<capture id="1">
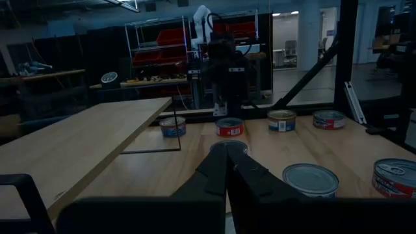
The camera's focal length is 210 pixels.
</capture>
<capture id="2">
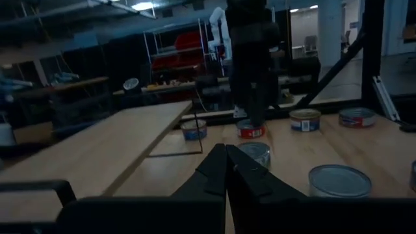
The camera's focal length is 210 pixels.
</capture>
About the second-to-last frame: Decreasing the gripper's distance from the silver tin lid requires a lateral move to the right.
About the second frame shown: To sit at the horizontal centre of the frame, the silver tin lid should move left.
